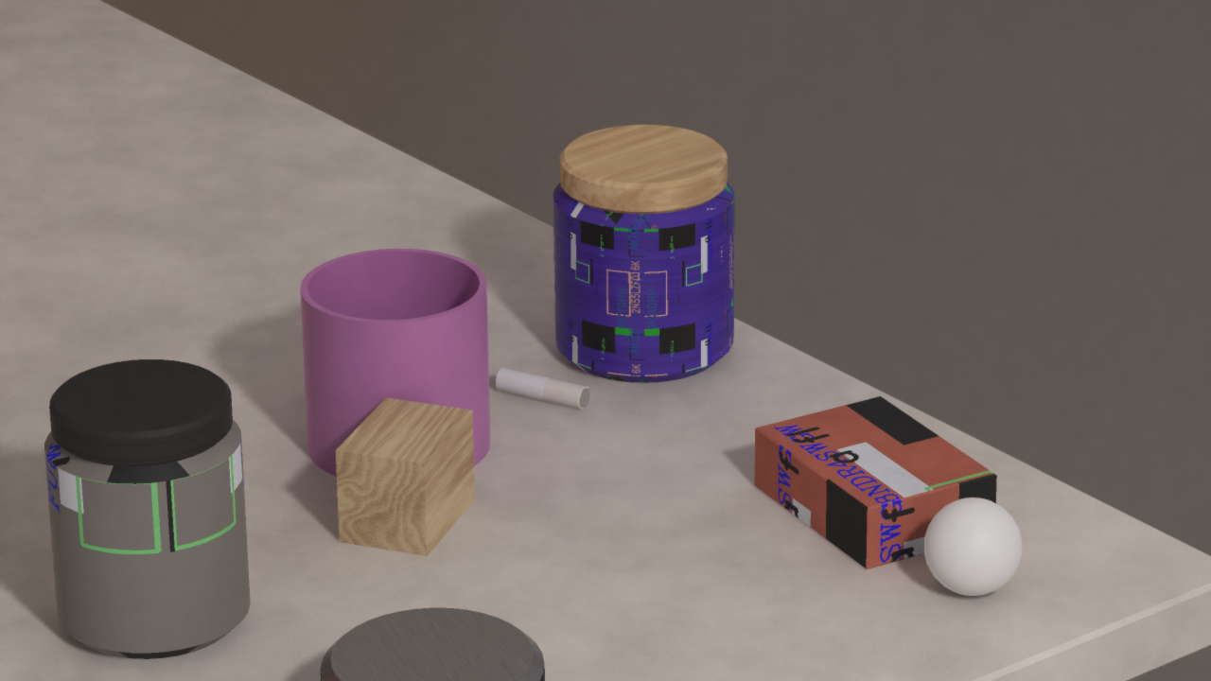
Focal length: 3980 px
(1) Say the depth of the box located at (866, 477).
1. 313 cm 2. 88 cm 3. 166 cm
Solution: 3
(2) Say the depth of the jar located at (643, 253).
1. 178 cm 2. 115 cm
Solution: 1
(3) Say the depth of the battery located at (542, 388).
1. 125 cm 2. 179 cm 3. 368 cm 4. 257 cm
Solution: 2
(4) Say the depth of the surface at (542, 411).
1. 22 cm 2. 179 cm 3. 89 cm 4. 44 cm
Solution: 2
(5) Say the depth of the surface at (866, 524).
1. 337 cm 2. 79 cm 3. 164 cm 4. 694 cm
Solution: 3
